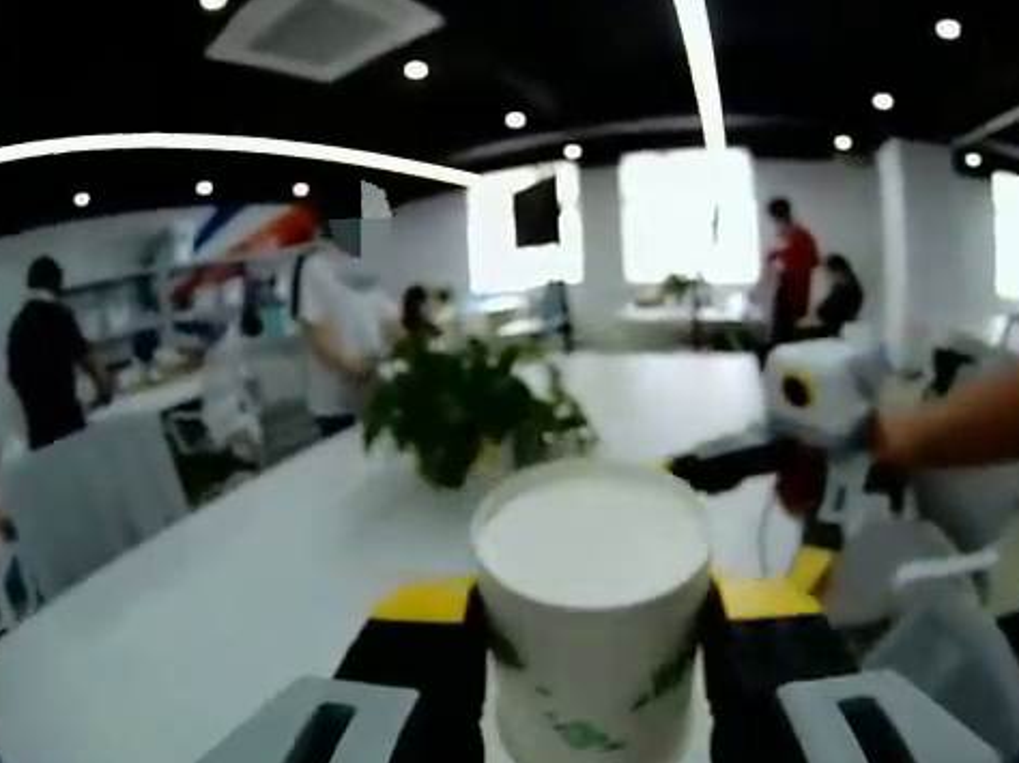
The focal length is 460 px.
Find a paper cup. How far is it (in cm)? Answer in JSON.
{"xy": [590, 544], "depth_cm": 8.9}
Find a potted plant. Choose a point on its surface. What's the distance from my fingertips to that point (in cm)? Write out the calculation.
Where the fingertips would meet: at (572, 561), depth ≈ 12.4 cm
Potted plant: at (456, 405), depth ≈ 68.8 cm
Forward = object depth - fingertip depth = 68.8 - 12.4 = 56.4 cm
Right of the fingertips ≈ -18.9 cm
Down from the fingertips ≈ -1.9 cm
Total distance = √(forward² + right² + down²) = √(56.4² + (-18.9)² + (-1.9)²) = 59.5 cm
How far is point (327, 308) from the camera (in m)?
1.30
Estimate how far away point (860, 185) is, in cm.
433.9
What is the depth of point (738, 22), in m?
2.32
